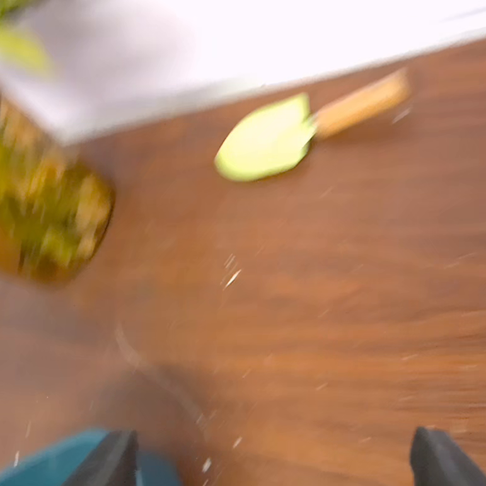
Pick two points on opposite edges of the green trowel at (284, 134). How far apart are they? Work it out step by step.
Physical span ≈ 19.6 cm
Opposite edges: (215, 160), (409, 90)
Apparent span = √((409 - 215)² + (160 - 90)²) = 206 px
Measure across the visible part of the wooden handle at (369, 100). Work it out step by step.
Physical span ≈ 8.3 cm
Opposite edges: (316, 126), (407, 83)
Apparent span = √((407 - 316)² + (126 - 83)²) = 101 px
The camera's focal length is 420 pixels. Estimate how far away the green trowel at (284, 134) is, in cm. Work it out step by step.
Depth = focal length · physical span / apparent span = 420 · 19.6 / 206 = 40.0 cm
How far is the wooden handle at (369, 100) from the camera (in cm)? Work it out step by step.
Depth = focal length · physical span / apparent span = 420 · 8.3 / 101 = 34.5 cm
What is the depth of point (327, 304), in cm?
32.7
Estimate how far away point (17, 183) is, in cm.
40.2
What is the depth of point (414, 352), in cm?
28.6
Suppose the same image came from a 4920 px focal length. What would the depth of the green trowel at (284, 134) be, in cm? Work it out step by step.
Depth = focal length · physical span / apparent span = 4920 · 19.6 / 206 = 468.1 cm
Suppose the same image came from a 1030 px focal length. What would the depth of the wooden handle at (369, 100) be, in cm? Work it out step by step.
Depth = focal length · physical span / apparent span = 1030 · 8.3 / 101 = 84.6 cm
